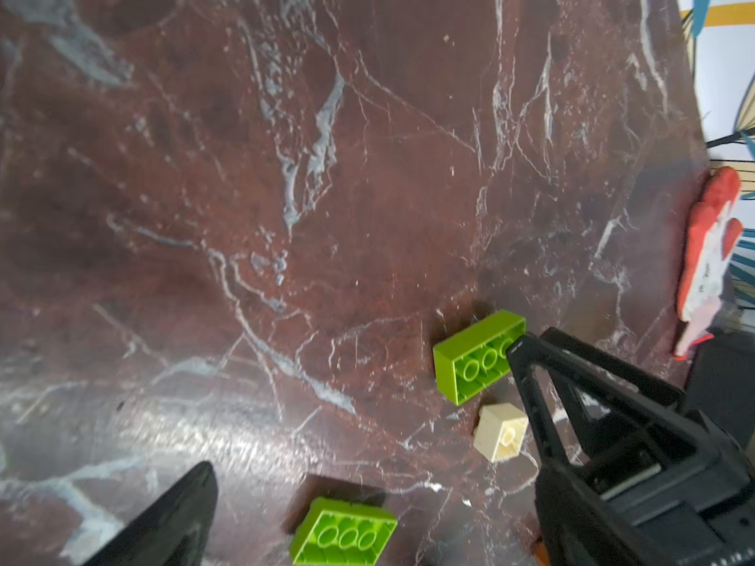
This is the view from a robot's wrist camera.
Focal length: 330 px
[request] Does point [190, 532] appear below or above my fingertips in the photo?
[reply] below
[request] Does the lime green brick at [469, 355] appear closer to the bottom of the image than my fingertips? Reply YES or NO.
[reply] NO
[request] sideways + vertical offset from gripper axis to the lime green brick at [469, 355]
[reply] right by 58 mm and down by 40 mm
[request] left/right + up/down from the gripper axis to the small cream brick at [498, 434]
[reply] right by 88 mm and down by 106 mm
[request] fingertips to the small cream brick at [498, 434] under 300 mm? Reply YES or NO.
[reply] YES
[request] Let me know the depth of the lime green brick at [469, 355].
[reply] 205 mm
